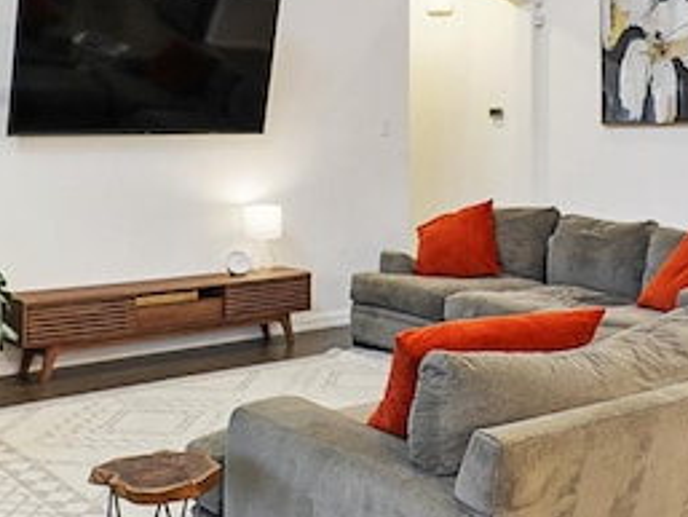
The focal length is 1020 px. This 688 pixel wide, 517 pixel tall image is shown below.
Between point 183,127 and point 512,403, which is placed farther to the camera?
point 183,127

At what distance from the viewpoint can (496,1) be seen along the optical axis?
8362mm

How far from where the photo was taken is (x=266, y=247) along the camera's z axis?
658 centimetres

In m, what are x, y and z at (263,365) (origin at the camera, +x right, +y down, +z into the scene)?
(-0.43, 0.57, 5.77)

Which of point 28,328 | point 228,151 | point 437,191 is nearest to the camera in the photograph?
point 28,328

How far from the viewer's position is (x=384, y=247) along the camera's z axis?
7211 millimetres

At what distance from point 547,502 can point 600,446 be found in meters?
0.18

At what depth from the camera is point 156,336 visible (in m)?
5.95

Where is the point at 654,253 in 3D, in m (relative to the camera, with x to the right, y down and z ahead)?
(1.63, -0.03, 5.28)

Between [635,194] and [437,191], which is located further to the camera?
[437,191]

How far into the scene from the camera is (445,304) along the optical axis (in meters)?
5.41

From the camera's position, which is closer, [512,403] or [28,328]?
[512,403]

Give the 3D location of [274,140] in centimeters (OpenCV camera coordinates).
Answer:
(-44, -77, 661)

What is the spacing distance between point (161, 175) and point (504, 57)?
3.40 metres

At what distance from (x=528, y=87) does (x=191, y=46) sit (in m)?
3.08

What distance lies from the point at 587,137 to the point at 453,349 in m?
5.63

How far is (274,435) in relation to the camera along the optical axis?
248 centimetres

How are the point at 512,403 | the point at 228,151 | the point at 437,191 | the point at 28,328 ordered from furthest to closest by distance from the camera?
the point at 437,191
the point at 228,151
the point at 28,328
the point at 512,403

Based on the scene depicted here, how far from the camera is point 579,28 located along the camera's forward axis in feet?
24.6

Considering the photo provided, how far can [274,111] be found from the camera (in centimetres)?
658

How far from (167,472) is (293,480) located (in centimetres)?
28

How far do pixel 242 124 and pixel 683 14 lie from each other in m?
3.13

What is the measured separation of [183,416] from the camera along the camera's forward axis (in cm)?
479
